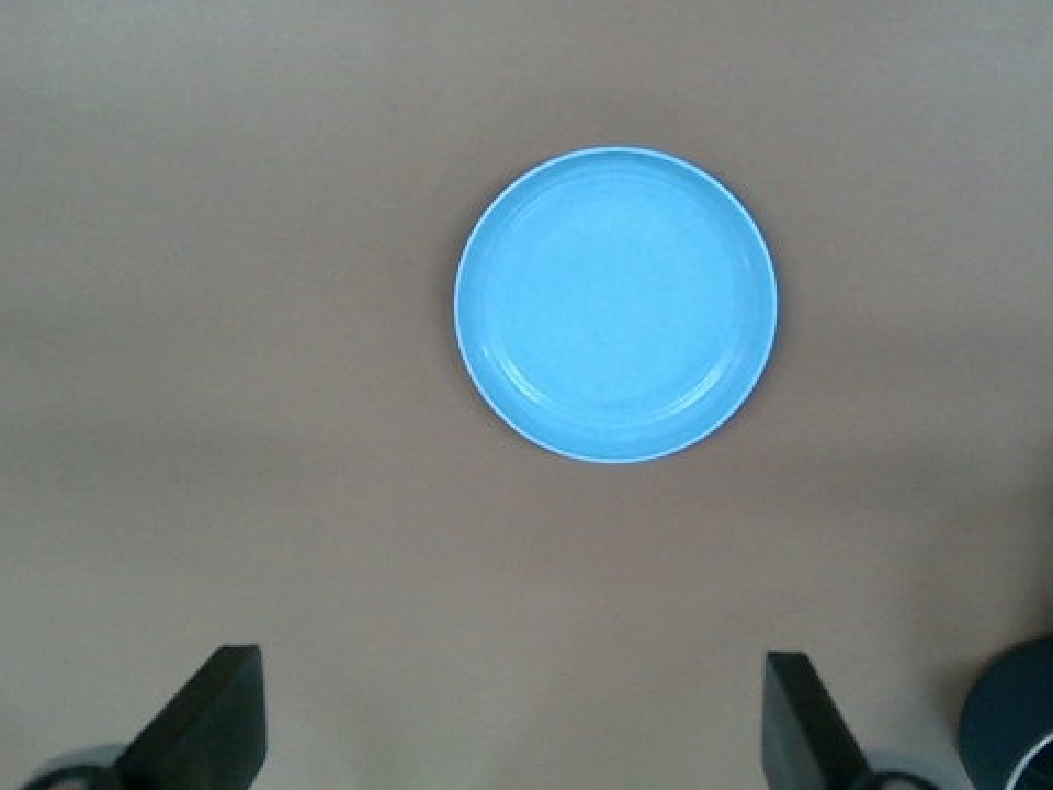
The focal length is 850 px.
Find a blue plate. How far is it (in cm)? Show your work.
Pixel: (613, 281)
Edges: (455, 305), (775, 305)
Size in pixels = 775 − 455 = 320 px
True size ≈ 19.8 cm
Depth = focal length × true size ÷ size in pixels = 850 × 19.8 ÷ 320 = 52.6 cm
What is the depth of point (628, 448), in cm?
55.0
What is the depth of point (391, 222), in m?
0.531
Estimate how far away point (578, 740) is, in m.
0.629
